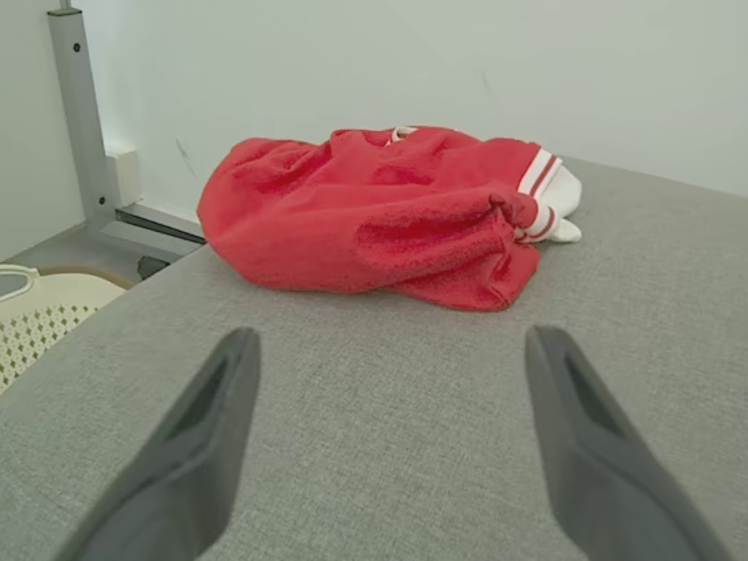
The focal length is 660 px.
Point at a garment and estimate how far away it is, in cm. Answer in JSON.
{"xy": [411, 210], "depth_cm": 31.2}
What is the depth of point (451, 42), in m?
0.75
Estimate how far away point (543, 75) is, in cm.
72.0
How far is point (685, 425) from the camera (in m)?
0.28
